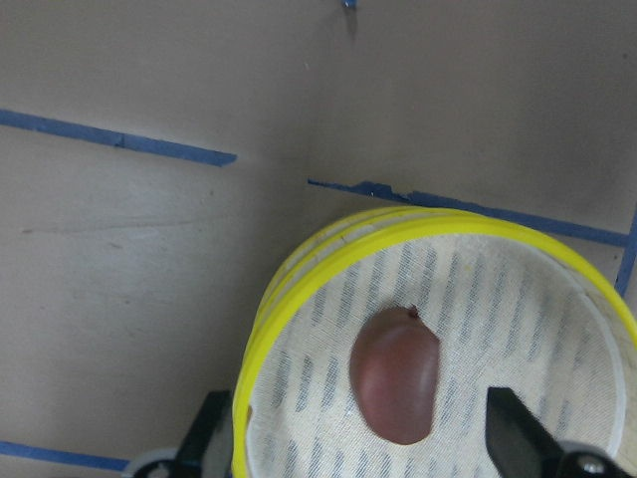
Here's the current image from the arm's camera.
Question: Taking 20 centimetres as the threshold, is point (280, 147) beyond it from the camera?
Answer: Yes.

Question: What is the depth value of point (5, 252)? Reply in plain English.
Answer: Point (5, 252) has a depth from the camera of 31.7 centimetres.

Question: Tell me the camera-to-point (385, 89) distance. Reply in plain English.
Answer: In camera coordinates, point (385, 89) has a depth of 31.1 centimetres.

